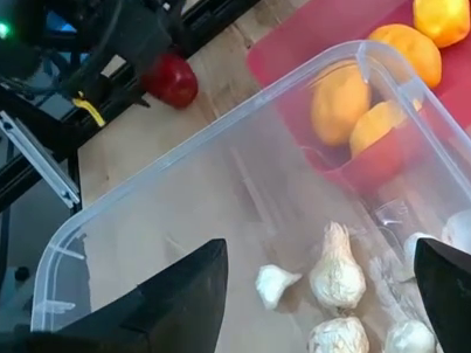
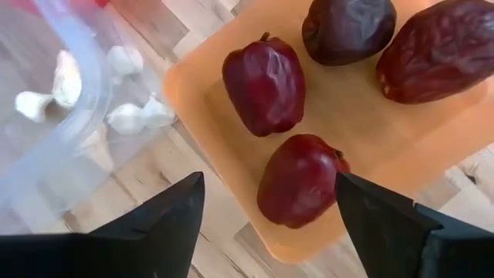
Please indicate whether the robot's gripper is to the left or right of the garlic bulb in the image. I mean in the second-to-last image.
Left
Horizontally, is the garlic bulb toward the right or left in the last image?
Left
